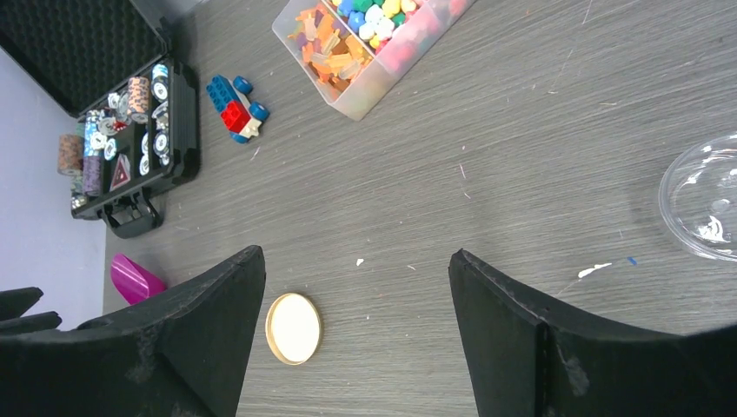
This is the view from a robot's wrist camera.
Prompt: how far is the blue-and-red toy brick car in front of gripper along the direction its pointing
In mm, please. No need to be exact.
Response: 356

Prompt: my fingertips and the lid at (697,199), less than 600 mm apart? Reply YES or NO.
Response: YES

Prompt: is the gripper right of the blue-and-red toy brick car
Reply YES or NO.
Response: YES

